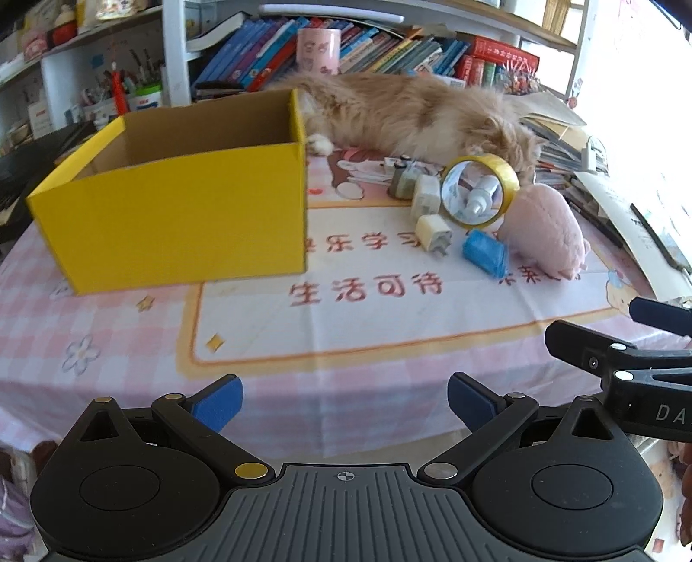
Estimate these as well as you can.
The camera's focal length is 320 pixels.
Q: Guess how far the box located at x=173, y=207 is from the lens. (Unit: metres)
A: ~0.199 m.
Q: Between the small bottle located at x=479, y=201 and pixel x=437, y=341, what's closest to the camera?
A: Pixel x=437, y=341.
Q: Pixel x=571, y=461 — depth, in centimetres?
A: ~5.3 cm.
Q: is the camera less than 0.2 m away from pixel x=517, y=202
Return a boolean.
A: False
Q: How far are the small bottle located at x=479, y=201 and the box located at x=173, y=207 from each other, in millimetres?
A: ~319 mm.
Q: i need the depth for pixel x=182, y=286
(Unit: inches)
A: ~10.0 in.
